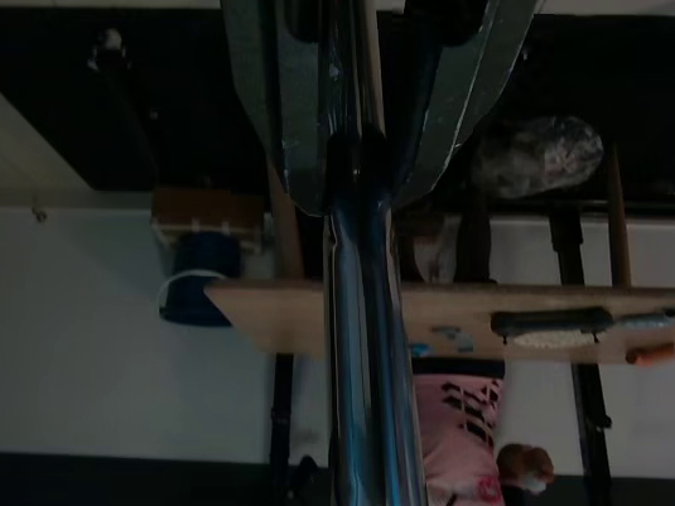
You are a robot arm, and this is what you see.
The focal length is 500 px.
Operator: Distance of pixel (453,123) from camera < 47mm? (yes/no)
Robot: no
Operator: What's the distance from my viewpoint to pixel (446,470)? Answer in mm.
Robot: 1130
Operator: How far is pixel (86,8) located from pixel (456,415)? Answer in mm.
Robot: 1179
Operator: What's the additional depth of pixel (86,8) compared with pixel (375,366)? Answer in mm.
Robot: 894
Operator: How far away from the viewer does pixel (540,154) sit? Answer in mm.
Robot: 1298
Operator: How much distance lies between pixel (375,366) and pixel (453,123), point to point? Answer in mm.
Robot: 41
